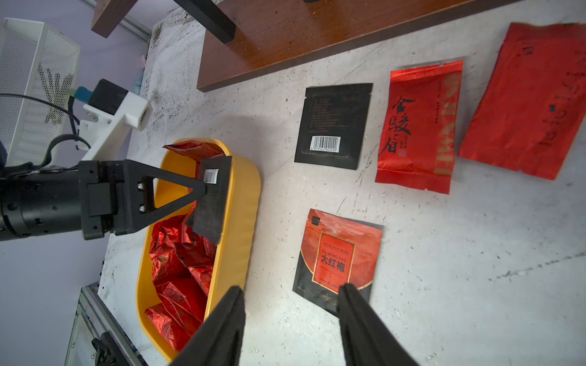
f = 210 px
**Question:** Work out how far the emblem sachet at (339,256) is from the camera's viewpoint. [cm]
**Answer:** about 20.5 centimeters

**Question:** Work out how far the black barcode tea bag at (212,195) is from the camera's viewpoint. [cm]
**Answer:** about 23.4 centimeters

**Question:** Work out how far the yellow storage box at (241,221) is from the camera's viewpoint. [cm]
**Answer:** about 24.0 centimeters

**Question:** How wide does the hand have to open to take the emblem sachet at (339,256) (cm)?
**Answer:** about 7.9 centimeters

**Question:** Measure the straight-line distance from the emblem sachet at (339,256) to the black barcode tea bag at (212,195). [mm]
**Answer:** about 151 millimeters

